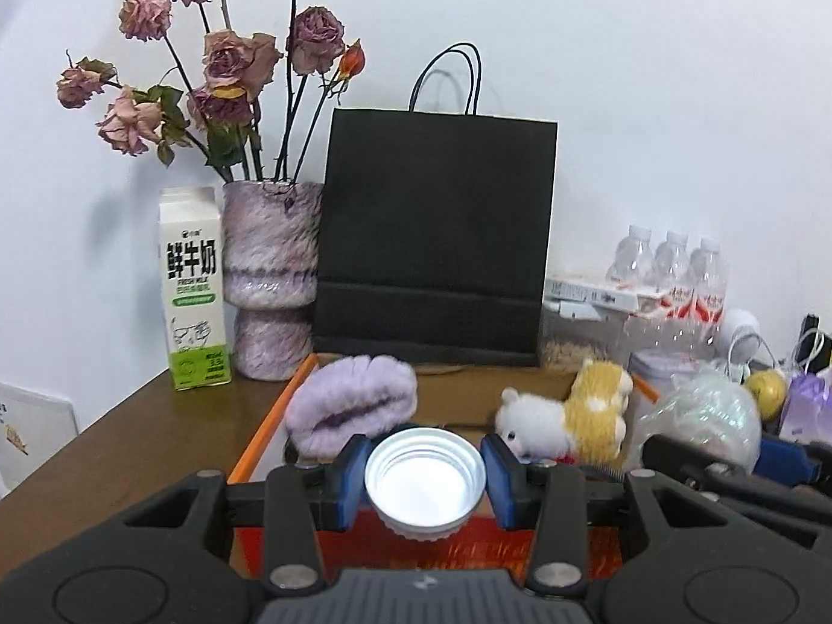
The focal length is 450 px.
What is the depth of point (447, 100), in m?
0.540
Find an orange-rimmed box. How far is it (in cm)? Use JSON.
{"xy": [269, 428], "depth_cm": 28.3}
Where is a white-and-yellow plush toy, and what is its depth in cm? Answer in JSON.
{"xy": [568, 414], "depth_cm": 37.6}
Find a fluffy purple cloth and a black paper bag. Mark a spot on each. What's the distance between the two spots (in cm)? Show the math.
Fluffy purple cloth: at (351, 408), depth ≈ 30.6 cm
Black paper bag: at (434, 233), depth ≈ 48.2 cm
Gap across the image ≈ 17.2 cm
Depth gap = 48.2 − 30.6 = 17.6 cm
Total distance = √(gap across the image² + depth gap²) = √(17.2² + 17.6²) = 24.6 cm
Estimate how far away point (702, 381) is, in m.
0.166
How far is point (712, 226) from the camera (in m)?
0.570
